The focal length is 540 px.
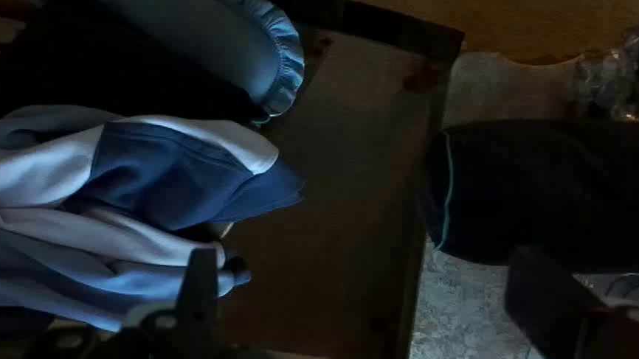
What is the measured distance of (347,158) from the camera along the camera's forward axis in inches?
54.88

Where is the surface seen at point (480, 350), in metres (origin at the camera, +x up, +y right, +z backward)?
(-0.262, 0.244, -0.850)

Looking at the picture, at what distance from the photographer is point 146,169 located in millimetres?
640

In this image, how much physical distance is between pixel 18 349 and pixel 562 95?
30.40 inches

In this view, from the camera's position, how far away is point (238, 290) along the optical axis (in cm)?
144.0

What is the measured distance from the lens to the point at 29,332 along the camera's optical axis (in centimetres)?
60.4

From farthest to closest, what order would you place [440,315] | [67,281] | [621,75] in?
[440,315] → [621,75] → [67,281]

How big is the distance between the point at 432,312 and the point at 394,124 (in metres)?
0.637

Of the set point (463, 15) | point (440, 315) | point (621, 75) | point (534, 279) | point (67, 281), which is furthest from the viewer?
point (463, 15)

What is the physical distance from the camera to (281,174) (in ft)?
2.251

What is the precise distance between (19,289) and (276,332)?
0.939 meters

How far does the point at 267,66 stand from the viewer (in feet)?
2.911

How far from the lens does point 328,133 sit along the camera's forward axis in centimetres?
138.8

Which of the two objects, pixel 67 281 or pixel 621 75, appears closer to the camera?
pixel 67 281

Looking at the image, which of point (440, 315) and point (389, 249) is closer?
point (440, 315)

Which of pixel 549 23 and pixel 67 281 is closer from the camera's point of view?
pixel 67 281

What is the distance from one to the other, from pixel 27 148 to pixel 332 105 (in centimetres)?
86.4

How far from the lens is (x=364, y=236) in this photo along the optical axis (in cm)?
141.4

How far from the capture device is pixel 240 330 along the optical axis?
145.0 cm

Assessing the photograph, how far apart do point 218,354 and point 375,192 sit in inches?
51.80

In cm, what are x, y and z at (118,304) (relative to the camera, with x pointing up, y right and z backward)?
(-15.6, -24.9, -64.6)

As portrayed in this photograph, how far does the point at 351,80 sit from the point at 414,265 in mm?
601

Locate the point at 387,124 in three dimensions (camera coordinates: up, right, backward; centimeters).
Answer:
(13.7, 16.7, -138.3)
